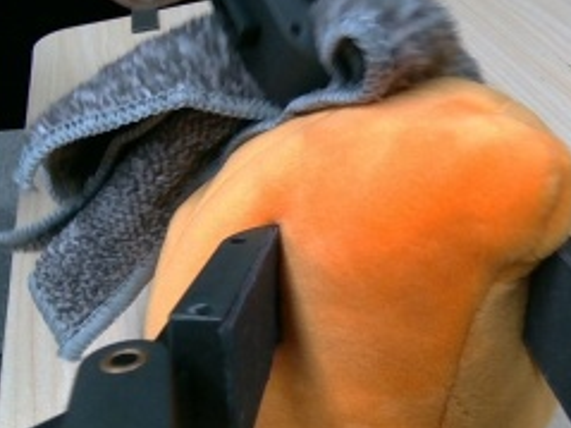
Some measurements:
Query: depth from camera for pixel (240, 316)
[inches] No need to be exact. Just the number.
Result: 3
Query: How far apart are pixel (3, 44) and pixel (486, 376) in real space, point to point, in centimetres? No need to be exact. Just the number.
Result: 128
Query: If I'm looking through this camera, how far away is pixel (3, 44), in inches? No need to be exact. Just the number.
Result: 45
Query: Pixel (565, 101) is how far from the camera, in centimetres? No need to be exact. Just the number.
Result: 30
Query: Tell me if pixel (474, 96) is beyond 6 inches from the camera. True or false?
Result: false
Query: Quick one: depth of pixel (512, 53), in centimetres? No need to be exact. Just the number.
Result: 35
